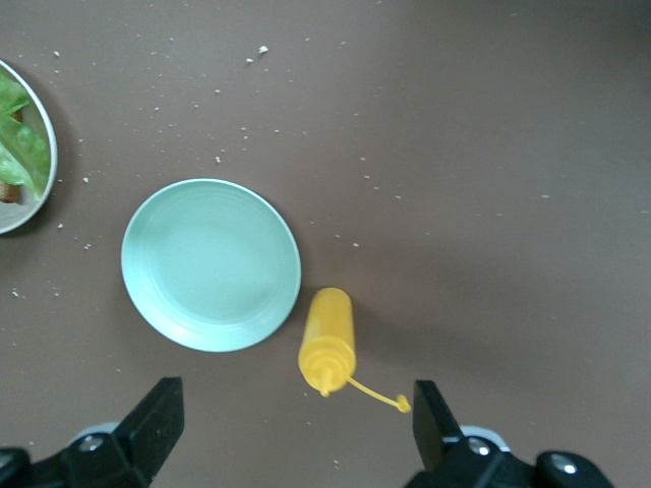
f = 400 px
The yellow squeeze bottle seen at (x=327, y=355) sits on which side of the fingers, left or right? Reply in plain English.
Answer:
To center on the yellow squeeze bottle seen at (x=327, y=355), the arm must translate right.
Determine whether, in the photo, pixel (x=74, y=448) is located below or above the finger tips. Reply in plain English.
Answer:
Pixel (x=74, y=448) appears below the finger tips in the photo.
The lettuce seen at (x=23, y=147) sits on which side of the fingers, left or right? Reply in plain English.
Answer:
To center on the lettuce seen at (x=23, y=147), the arm must translate left.
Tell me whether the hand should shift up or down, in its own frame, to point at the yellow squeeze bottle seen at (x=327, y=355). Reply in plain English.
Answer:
In gripper coordinates, pointing straight at the yellow squeeze bottle seen at (x=327, y=355) requires the gripper to move down.
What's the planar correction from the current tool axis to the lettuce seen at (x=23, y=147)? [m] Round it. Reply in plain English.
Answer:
To line the gripper up with the lettuce seen at (x=23, y=147) in its own frame, it should move 0.30 m left and 0.13 m up.
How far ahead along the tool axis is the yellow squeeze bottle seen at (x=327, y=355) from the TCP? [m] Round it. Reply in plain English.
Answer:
Only counting the approach direction, the yellow squeeze bottle seen at (x=327, y=355) is forward of the fingertip plane by 0.15 m.
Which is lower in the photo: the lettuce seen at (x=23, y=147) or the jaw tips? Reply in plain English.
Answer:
In the photo, the jaw tips appear lower than the lettuce seen at (x=23, y=147).
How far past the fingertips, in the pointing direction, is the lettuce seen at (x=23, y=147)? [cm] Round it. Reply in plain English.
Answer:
In the pointing direction, the distance still to close between the jaws and the lettuce seen at (x=23, y=147) is 26 cm.
